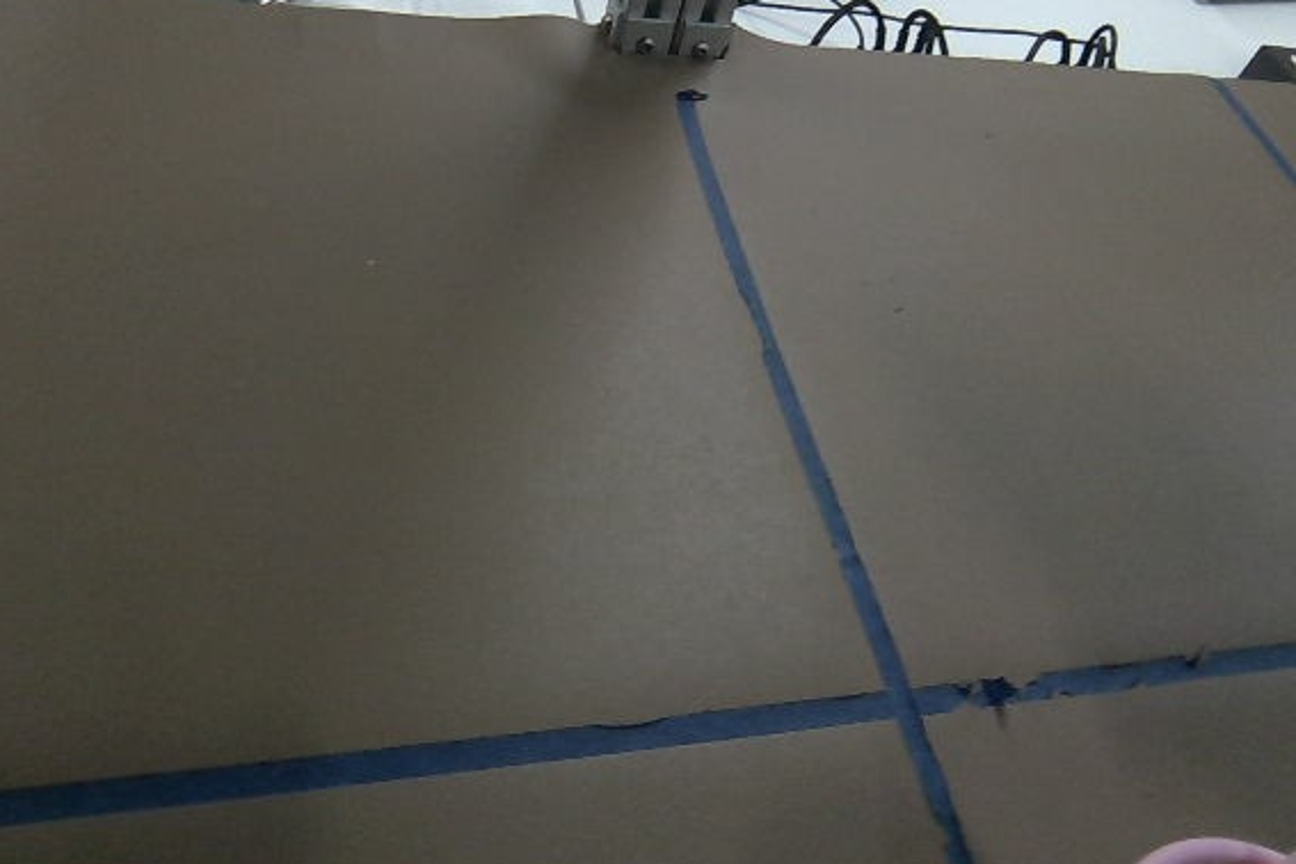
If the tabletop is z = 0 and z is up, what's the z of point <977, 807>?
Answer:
Point <977, 807> is 0.0 cm above the tabletop.
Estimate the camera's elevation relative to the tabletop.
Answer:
The lens's height over the tabletop is 33.6 cm.
